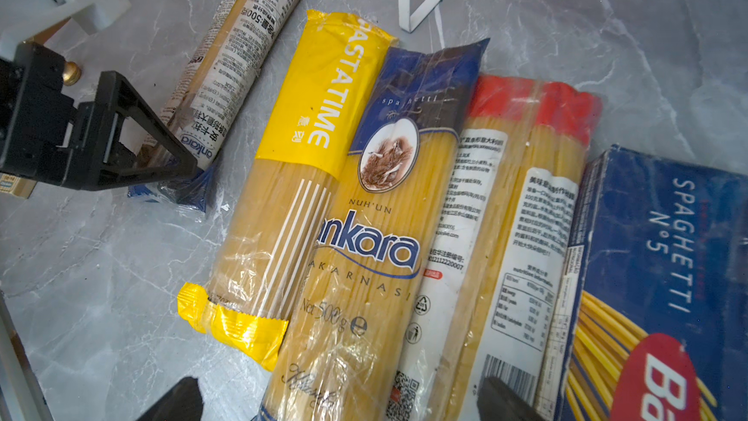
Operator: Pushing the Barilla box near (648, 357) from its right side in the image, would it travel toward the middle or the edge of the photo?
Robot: the middle
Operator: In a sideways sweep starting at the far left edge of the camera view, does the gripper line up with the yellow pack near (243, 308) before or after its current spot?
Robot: before
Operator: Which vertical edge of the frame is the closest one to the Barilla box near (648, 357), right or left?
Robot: right
